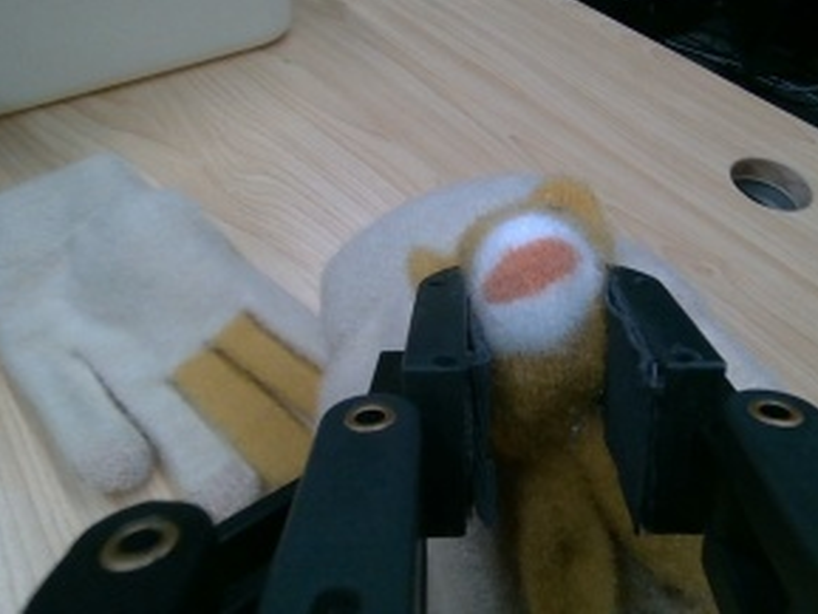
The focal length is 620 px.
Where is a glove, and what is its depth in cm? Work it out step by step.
Pixel: (106, 281)
Edges: (43, 422), (218, 234)
Apparent size = sqrt((218 - 43)^2 + (422 - 234)^2) = 257 px
True size ≈ 9.2 cm
Depth = focal length * true size / apparent size = 620 * 9.2 / 257 = 22.2 cm
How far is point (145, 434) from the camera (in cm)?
21.6
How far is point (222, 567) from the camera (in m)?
0.059
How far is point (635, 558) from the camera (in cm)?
7.9
